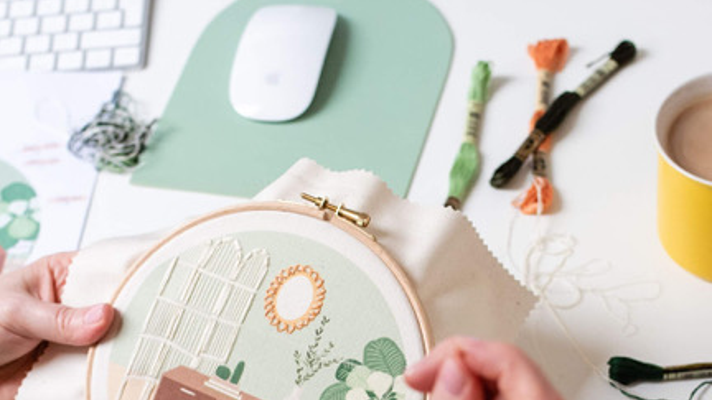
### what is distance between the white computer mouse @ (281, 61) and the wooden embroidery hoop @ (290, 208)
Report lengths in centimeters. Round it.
18 centimeters.

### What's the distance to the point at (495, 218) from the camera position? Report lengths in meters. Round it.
0.77 meters.

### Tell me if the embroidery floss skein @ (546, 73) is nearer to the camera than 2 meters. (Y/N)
Y.

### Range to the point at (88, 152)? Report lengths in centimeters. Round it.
85 centimeters.

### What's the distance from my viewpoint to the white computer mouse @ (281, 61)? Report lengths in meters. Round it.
0.84 meters.

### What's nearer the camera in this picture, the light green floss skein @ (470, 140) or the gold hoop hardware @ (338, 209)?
The gold hoop hardware.

